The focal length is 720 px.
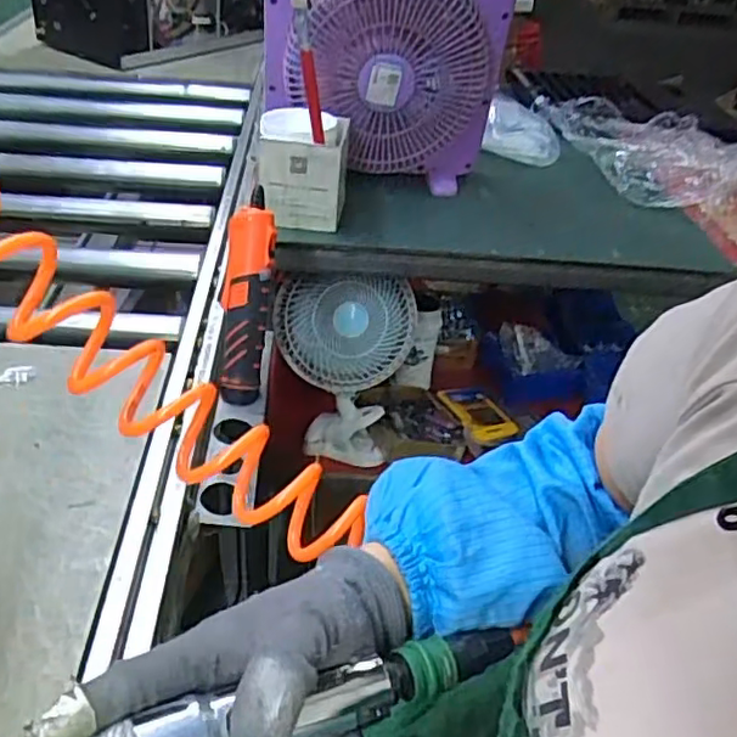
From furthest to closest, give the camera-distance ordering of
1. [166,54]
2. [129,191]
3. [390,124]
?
1. [166,54]
2. [129,191]
3. [390,124]

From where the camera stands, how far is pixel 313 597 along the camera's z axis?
0.993 feet

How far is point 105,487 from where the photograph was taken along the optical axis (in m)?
0.575

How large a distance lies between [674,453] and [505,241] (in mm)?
689

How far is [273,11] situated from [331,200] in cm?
25.9

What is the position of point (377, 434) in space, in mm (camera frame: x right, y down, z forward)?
(13, 109, 1162)

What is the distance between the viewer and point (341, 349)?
1.070 metres

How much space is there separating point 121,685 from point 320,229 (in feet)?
2.349

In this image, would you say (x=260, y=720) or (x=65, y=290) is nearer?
(x=260, y=720)

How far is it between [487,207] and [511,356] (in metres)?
0.397

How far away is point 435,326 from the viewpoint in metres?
1.261

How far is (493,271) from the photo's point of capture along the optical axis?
0.965m

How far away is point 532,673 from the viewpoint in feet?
0.920

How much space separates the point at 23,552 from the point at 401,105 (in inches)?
28.64

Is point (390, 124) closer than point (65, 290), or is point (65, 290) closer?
point (65, 290)

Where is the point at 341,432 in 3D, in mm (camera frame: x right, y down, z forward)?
(-47, 105, 1160)

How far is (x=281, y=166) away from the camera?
0.876m

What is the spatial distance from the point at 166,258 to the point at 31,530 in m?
0.471

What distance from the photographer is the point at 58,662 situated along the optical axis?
0.451 metres

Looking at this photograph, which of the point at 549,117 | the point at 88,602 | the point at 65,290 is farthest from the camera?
the point at 549,117

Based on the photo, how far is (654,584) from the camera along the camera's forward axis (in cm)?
26.0

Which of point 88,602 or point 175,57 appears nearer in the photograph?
point 88,602

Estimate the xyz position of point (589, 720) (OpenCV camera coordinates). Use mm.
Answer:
(76, 122, 249)
